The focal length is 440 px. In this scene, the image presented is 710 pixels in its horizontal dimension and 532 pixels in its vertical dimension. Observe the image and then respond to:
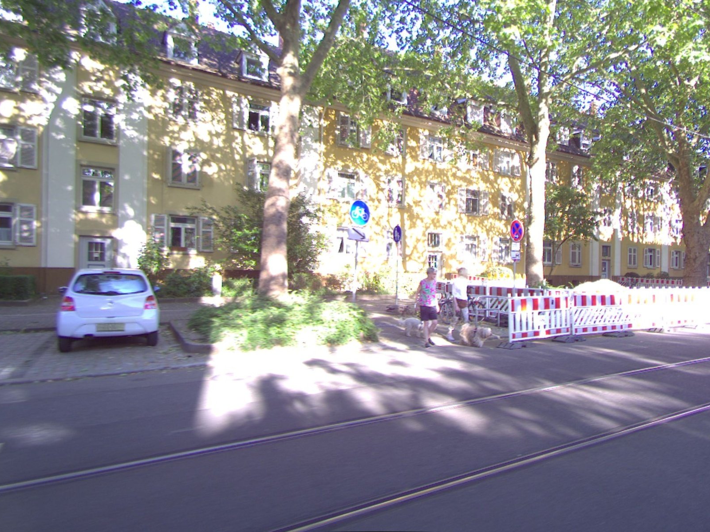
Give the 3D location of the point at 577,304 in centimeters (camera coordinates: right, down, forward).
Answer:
(534, 89, 1015)

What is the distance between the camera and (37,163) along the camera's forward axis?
18.3 metres

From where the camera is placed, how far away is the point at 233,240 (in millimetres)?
18590

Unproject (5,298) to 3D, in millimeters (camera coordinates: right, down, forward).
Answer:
(-11157, 987, 14711)

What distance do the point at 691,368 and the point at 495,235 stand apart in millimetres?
23276

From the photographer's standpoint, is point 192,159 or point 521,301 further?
point 192,159

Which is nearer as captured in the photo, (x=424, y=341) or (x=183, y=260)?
(x=424, y=341)

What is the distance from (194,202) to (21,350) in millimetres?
10874

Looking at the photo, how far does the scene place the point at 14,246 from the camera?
17973 mm

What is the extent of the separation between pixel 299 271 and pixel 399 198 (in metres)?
8.94

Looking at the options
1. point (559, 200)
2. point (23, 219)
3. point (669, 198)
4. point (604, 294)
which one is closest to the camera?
point (604, 294)

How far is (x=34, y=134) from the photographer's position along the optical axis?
18.2m

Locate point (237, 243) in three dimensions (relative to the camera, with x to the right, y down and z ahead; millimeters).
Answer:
(-4904, -907, 18644)

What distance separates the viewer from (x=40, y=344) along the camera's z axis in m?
8.28

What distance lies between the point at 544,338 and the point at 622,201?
33110mm

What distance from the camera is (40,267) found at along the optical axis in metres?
18.3

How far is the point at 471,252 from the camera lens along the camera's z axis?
28.5 metres

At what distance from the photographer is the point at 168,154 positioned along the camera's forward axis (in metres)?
20.5

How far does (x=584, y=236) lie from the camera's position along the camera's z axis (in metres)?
28.7

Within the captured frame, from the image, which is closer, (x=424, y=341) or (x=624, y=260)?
(x=424, y=341)

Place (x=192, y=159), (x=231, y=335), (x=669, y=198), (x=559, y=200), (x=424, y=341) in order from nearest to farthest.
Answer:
(x=231, y=335), (x=424, y=341), (x=192, y=159), (x=559, y=200), (x=669, y=198)

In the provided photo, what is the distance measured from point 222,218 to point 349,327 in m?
14.1

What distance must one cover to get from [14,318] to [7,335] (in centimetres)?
212
